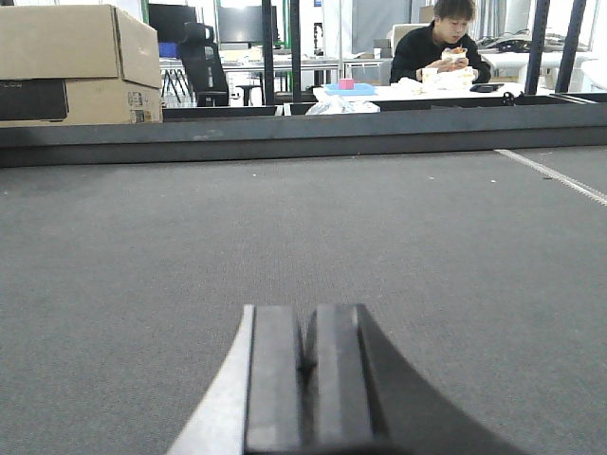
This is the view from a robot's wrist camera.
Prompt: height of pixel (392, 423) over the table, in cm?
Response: roughly 17.5 centimetres

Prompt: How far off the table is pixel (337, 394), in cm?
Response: roughly 17.1 centimetres

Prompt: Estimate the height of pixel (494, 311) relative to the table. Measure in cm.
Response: roughly 0.0 centimetres

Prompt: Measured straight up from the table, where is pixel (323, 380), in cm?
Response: roughly 17.1 centimetres

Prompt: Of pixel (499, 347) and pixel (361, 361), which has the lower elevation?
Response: pixel (499, 347)

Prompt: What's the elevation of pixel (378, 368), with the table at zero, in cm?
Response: roughly 17.2 centimetres

